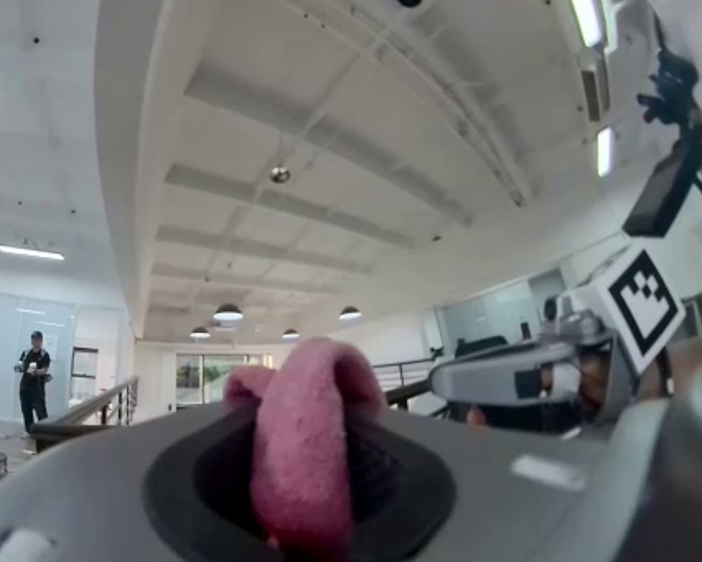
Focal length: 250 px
Subtracting the depth of the spot at pixel 86,183 from that of the spot at pixel 345,271 gives 4.58 m.
The direct distance between the spot at pixel 139,198 and the spot at pixel 404,83 works out to 2.55 m.
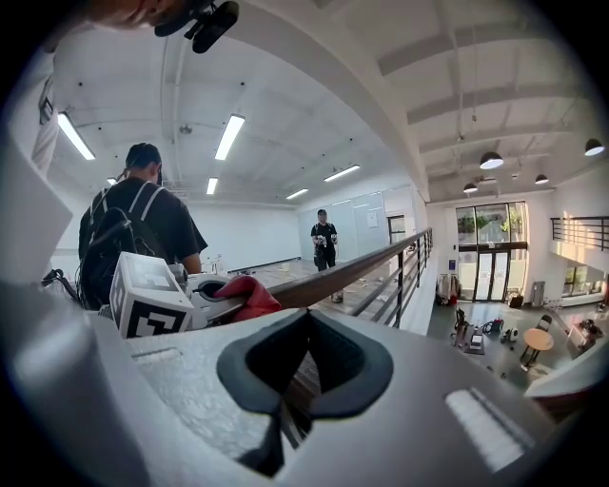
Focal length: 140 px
Subtracting the depth of the spot at pixel 247,141 from that of the spot at pixel 390,185 gives 1.05 m.
The direct distance between the spot at pixel 278,138 and the spot at pixel 357,192 works out to 3.14 m.
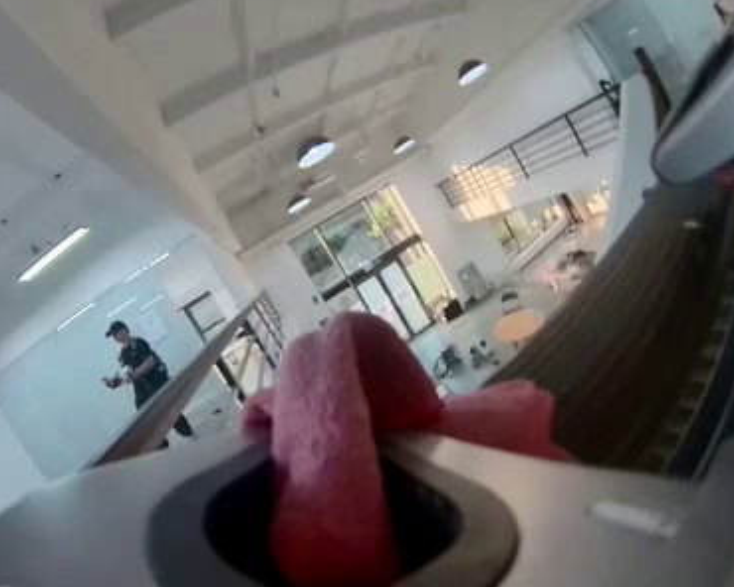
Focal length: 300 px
Subtracting the depth of the spot at pixel 131,256 from that of the spot at pixel 538,175 gives 1.98 m.
The direct distance between the spot at pixel 526,284 and the spot at pixel 538,175 works out to 3.19 m.
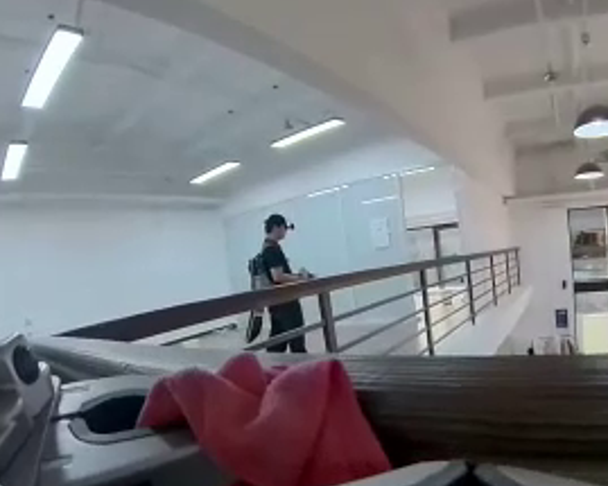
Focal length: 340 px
Subtracting the depth of the spot at pixel 459,7 from that of the spot at pixel 190,84 gives 1.68 m.
The direct distance between the spot at pixel 190,84 and the spot at pixel 459,7 works out to 3.51 m.
